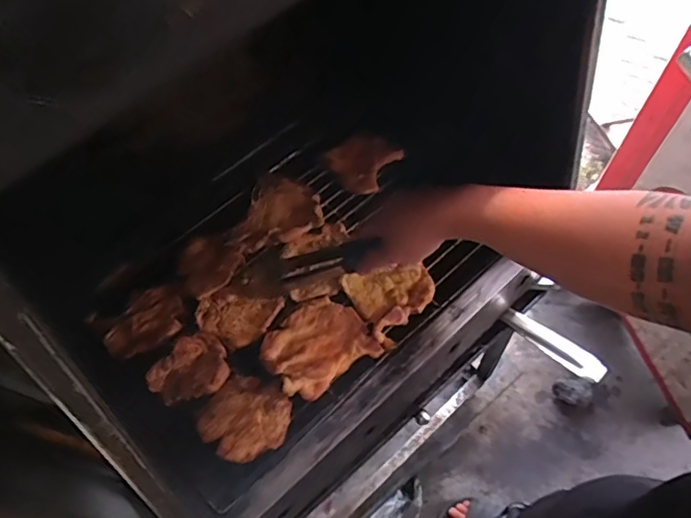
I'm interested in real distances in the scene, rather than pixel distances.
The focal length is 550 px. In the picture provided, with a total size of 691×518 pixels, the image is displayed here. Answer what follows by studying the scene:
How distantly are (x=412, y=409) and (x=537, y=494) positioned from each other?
82.8 centimetres

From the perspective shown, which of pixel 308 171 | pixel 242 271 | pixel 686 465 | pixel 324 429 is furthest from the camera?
pixel 686 465

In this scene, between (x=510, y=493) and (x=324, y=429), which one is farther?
(x=510, y=493)

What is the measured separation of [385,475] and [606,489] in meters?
0.762

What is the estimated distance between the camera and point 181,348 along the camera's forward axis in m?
0.681

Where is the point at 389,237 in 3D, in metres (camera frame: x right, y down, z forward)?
(0.047, -0.023, 0.585)

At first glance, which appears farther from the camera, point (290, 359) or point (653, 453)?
point (653, 453)

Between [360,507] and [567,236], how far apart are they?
1057mm

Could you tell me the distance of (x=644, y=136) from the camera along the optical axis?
41.77 inches

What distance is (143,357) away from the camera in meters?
0.684

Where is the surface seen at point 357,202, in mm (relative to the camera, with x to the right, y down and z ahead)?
(18, -81, 793)

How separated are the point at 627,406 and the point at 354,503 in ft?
2.650

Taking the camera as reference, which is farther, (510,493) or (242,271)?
(510,493)

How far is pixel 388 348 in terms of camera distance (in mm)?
680

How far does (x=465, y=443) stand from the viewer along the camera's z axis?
1.463 metres

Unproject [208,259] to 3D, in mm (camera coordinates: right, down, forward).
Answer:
(-194, 1, 782)

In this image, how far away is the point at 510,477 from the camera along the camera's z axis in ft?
4.697

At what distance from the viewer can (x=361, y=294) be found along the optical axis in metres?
0.714

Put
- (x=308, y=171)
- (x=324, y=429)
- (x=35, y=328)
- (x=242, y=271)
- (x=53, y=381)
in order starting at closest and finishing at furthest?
(x=35, y=328)
(x=53, y=381)
(x=324, y=429)
(x=242, y=271)
(x=308, y=171)

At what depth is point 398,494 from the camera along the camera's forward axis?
4.372ft

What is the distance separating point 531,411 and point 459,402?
0.301 meters

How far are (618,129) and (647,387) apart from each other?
91.8 centimetres

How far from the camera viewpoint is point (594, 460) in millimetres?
1453
